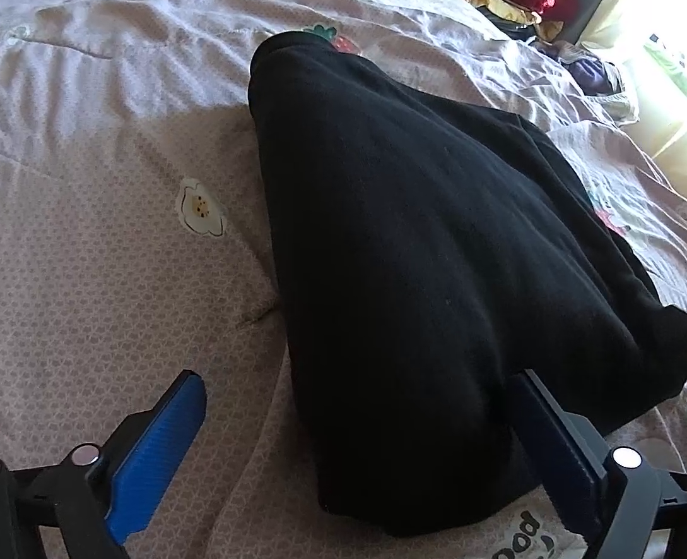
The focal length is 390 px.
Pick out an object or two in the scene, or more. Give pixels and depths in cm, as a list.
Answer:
- pale pink quilt (40, 261): 13.7 cm

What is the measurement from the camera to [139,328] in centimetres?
13.8

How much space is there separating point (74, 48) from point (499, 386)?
1.159 ft

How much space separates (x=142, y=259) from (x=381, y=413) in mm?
121

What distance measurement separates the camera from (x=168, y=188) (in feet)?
0.584

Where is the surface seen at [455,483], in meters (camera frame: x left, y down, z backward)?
(-0.031, 0.057, -0.095)

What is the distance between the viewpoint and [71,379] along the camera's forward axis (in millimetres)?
118

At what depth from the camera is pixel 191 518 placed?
10.5 centimetres

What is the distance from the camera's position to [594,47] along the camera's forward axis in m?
1.196

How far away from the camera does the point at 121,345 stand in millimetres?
132

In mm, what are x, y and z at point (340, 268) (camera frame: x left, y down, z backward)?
(1, -3, -115)

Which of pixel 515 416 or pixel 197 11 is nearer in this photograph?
pixel 515 416

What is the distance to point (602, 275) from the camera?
6.12 inches

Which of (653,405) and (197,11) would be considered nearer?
(653,405)

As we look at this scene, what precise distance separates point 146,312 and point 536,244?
156 millimetres

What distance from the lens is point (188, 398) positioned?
0.320ft

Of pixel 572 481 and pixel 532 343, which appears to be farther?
pixel 532 343

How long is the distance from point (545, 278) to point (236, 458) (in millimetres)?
126
